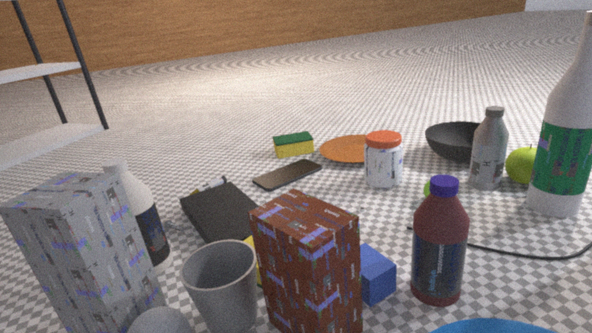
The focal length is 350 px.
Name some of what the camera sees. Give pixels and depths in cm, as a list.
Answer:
- box (87, 257): 33.7 cm
- bottle (439, 244): 37.6 cm
- bowl (452, 137): 83.9 cm

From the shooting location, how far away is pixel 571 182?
518mm

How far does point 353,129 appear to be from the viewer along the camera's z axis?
3.403ft

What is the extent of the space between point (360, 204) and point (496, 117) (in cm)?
28.1

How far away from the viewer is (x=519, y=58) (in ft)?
5.777

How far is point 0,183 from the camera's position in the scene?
3.072 ft

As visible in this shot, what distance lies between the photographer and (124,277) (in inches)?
15.08

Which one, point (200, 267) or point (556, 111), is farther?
point (556, 111)

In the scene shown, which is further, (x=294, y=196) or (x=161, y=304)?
(x=161, y=304)

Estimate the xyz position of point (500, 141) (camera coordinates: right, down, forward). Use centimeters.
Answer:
(36.0, -4.4, 60.0)

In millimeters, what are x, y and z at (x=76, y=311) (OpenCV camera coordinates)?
(-231, 153, 374)

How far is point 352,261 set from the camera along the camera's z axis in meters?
0.342

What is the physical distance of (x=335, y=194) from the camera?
2.274 feet

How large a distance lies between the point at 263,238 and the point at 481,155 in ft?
1.535

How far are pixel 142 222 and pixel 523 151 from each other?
0.657 m

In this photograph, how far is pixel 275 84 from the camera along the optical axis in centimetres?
177.0

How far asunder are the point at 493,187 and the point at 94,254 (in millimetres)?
639

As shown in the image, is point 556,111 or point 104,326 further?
point 556,111
